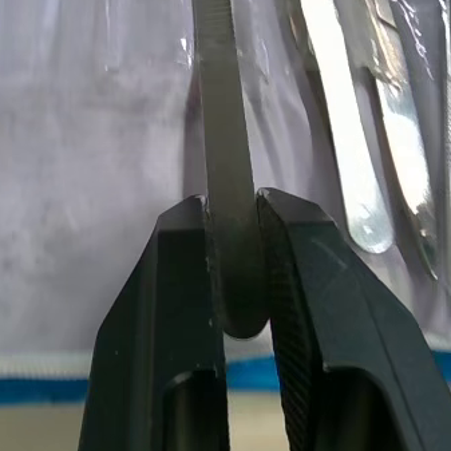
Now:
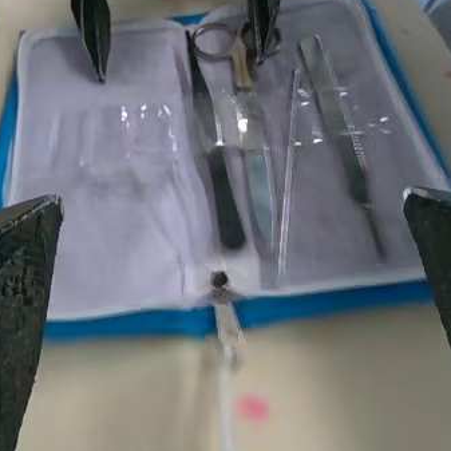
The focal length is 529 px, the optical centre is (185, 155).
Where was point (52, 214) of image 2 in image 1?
on the gripper
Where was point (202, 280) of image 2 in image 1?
hidden
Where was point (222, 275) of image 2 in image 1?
hidden
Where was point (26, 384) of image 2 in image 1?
on the gripper
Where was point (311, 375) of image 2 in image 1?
out of view
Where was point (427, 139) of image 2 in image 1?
out of view
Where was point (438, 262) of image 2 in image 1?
on the gripper
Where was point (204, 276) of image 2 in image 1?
hidden
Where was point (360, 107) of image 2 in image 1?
out of view
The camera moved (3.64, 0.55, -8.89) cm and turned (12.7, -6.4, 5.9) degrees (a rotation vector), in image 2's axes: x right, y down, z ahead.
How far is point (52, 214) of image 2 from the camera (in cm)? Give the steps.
Match in image 1: it moves with the camera, so can't triangulate
Depth ≈ 9.9 cm
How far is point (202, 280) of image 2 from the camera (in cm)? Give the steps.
Match in image 1: hidden, so can't triangulate
Depth ≈ 18.1 cm
